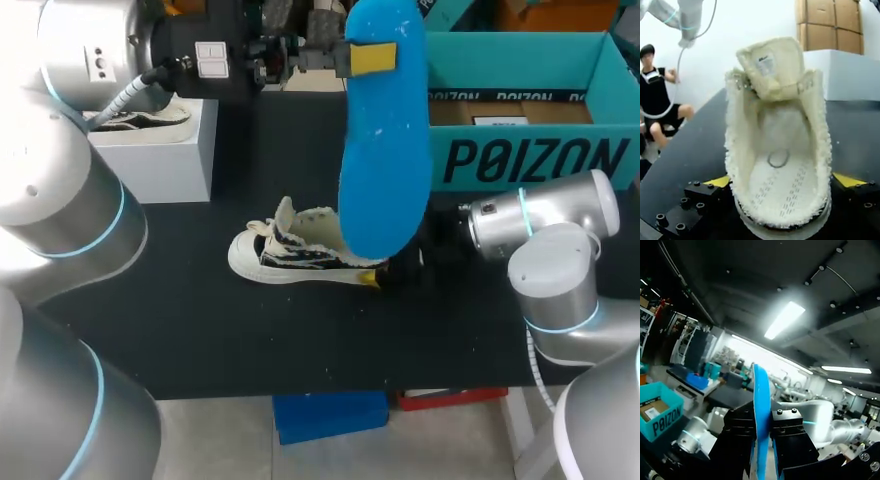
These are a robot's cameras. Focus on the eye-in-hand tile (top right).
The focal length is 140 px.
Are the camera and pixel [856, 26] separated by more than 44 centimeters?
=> yep
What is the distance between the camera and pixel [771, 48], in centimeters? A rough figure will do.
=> 17 centimeters
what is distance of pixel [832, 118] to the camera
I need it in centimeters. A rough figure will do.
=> 24 centimeters
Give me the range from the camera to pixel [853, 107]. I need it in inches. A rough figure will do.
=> 11 inches
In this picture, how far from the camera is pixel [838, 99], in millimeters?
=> 340 millimeters
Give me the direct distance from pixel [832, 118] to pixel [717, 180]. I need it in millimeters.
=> 232 millimeters
